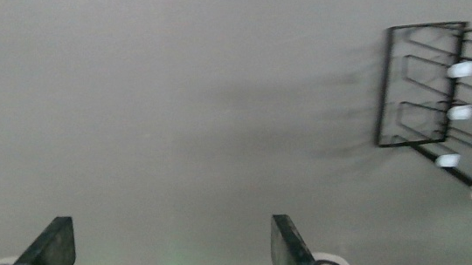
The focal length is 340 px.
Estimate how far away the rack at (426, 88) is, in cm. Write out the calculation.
True size: about 25.1 cm
Edges: (423, 23), (423, 156)
Apparent size = 156 - 23 = 133 px
Depth = focal length * true size / apparent size = 340 * 25.1 / 133 = 64.2 cm
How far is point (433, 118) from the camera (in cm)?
64.0
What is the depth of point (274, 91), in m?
0.61
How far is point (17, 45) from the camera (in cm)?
57.5
